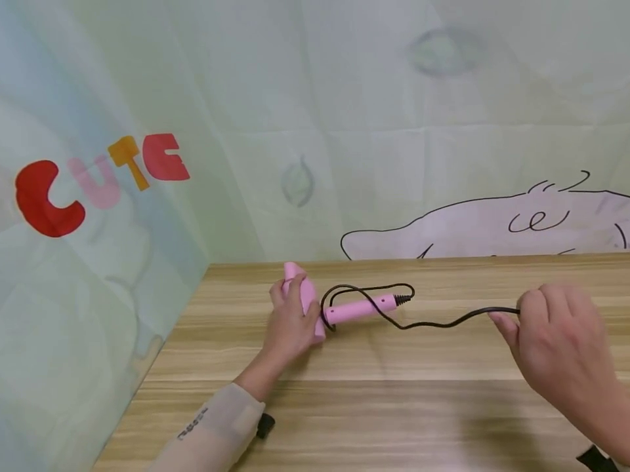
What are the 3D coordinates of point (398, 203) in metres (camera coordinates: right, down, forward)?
(0.166, -0.072, 0.624)

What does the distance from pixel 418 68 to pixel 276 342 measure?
49.1 centimetres

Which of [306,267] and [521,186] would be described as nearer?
[521,186]

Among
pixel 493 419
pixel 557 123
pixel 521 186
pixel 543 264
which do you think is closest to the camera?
pixel 493 419

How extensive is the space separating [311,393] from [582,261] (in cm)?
62.4

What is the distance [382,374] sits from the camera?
0.510 metres

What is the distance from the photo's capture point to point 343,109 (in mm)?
509

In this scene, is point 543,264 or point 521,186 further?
point 543,264

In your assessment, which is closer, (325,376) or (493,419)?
(493,419)

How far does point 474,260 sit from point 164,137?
2.184ft

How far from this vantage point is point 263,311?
2.212 feet

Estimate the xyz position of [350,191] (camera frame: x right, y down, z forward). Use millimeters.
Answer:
(70, -95, 613)

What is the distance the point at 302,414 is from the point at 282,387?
59mm

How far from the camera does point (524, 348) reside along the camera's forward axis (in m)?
0.294

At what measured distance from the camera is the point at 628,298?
536 mm

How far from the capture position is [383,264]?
0.717 meters

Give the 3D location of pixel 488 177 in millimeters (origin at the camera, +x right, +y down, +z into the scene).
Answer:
(319, -120, 558)

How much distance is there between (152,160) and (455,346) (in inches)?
25.10

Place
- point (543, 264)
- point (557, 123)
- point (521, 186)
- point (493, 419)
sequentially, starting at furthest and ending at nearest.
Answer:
1. point (543, 264)
2. point (521, 186)
3. point (557, 123)
4. point (493, 419)

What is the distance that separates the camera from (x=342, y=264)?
2.438 ft

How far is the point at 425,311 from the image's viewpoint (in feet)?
1.994

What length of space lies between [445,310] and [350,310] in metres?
0.203

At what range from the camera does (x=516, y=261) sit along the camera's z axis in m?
0.647
